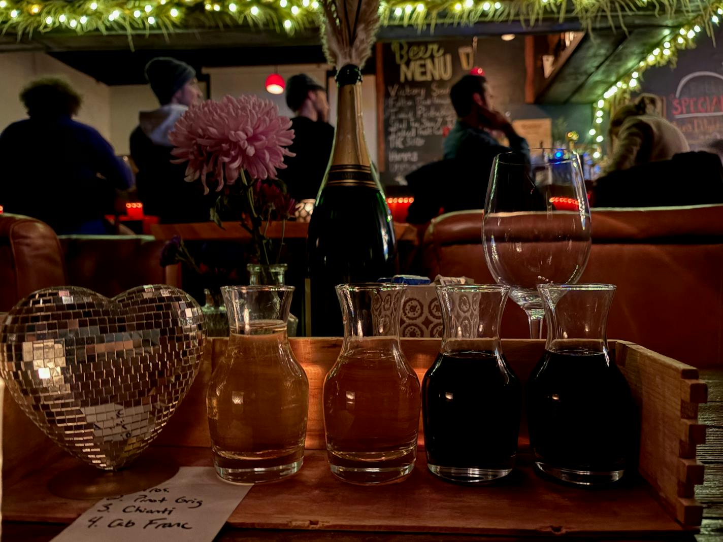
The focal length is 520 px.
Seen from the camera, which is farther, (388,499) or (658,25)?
(658,25)

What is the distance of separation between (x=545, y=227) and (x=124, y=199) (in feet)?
13.9

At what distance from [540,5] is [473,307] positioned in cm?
279

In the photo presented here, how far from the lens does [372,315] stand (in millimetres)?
469

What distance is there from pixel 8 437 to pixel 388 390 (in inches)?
13.4

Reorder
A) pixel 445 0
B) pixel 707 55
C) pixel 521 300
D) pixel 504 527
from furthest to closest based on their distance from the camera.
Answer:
pixel 707 55
pixel 445 0
pixel 521 300
pixel 504 527

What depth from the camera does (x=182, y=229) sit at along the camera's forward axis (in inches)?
52.7

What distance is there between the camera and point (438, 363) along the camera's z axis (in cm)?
47

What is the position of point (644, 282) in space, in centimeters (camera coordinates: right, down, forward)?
(75, 3, 138)

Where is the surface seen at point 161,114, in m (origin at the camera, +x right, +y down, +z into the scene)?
(-1.00, -0.78, 2.61)

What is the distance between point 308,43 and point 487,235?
2835mm

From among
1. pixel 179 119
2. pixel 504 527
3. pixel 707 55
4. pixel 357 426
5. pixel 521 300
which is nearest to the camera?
pixel 504 527

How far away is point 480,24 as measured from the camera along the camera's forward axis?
2980 millimetres

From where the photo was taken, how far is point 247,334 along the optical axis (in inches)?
18.5

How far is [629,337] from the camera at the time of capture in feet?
4.53

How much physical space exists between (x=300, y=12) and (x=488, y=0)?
39.1 inches

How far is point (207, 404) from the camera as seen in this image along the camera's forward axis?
47 cm

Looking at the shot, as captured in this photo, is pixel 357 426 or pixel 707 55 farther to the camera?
pixel 707 55

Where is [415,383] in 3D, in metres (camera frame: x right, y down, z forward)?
(0.05, 0.10, 0.47)

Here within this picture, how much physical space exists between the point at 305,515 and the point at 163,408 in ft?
0.59

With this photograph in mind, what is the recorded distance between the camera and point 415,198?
7.50ft

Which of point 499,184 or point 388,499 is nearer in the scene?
point 388,499

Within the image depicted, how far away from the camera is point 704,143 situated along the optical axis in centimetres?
427
